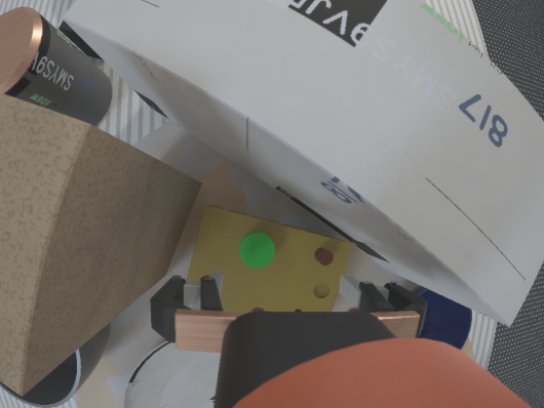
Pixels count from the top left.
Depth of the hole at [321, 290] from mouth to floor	3 millimeters
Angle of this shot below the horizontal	86°
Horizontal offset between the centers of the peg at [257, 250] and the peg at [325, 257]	44 millimeters
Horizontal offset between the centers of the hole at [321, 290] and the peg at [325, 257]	25 millimeters
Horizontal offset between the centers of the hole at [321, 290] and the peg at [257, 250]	54 millimeters
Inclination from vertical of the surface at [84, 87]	0°
